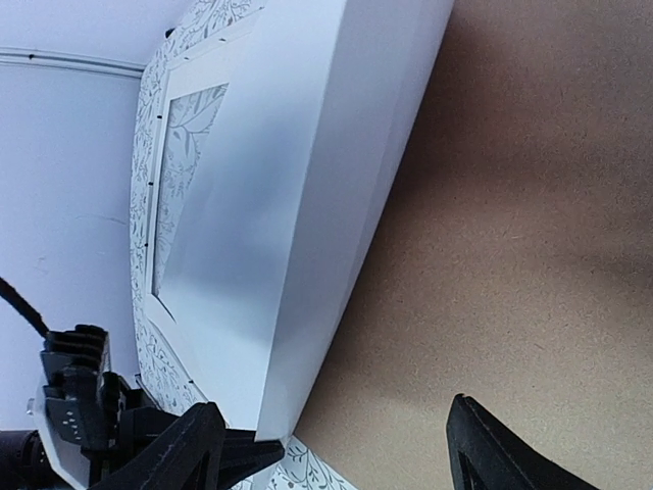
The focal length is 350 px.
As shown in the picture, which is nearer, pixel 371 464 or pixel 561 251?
pixel 561 251

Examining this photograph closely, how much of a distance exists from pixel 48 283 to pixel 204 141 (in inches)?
21.45

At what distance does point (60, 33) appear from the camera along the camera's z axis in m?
0.453

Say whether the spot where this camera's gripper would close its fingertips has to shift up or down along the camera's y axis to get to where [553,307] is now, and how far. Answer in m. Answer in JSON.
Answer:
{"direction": "up", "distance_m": 0.024}

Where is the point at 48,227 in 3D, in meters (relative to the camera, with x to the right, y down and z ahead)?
(-0.600, -0.034, 0.578)

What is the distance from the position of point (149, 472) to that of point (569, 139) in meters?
0.184

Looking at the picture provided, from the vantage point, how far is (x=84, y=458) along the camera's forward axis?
122 millimetres

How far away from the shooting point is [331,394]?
0.233 meters

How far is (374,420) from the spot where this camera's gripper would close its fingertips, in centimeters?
13.0

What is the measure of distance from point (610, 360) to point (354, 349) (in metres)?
0.150

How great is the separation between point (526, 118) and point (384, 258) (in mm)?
109

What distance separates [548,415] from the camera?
0.419 ft

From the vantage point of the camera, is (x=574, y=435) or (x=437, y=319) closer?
(x=574, y=435)

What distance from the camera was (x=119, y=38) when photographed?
53.0 centimetres

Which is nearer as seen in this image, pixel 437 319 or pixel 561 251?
pixel 561 251

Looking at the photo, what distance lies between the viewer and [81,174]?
62.3 cm

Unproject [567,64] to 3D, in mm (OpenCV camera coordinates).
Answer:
(109, -81, 118)

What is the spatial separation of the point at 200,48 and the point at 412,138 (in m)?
0.368

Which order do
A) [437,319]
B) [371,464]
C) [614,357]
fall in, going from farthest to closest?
1. [371,464]
2. [437,319]
3. [614,357]

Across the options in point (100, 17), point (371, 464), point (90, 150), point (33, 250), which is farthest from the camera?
point (90, 150)

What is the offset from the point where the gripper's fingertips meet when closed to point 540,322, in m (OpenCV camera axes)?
(0.094, -0.017, 0.041)

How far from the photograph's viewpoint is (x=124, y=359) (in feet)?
2.304

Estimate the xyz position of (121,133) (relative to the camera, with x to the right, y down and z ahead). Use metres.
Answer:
(-0.477, -0.253, 0.680)

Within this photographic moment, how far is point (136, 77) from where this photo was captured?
683 mm

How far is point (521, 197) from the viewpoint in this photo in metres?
0.141

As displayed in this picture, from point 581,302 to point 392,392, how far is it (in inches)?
4.74

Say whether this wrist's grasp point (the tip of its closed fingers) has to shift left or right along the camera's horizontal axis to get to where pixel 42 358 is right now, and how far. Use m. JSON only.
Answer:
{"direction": "left", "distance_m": 0.100}
